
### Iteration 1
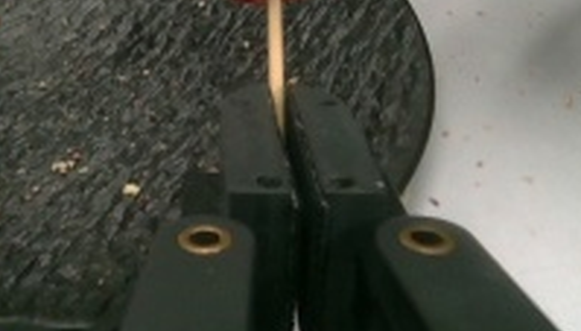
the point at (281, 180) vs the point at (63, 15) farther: the point at (63, 15)
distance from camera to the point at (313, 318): 8.1 cm
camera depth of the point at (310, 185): 8.2 cm

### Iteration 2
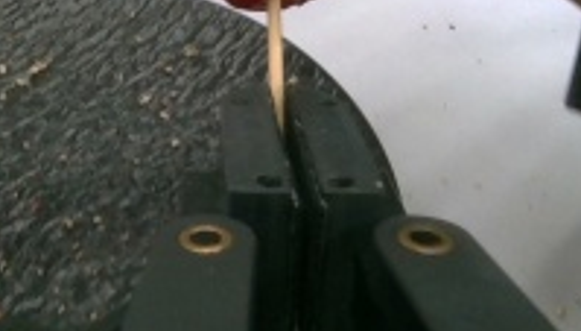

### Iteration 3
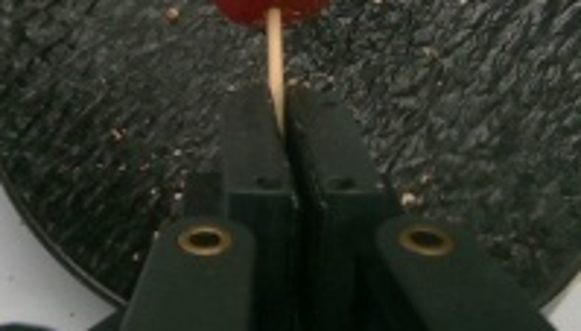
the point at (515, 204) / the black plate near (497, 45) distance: 6.3 cm
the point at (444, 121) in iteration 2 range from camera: 27.6 cm
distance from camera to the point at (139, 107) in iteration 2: 22.9 cm
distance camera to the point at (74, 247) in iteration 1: 15.8 cm
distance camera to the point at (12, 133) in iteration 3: 17.6 cm
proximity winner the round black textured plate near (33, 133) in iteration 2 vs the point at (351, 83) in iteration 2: the round black textured plate near (33, 133) in iteration 2
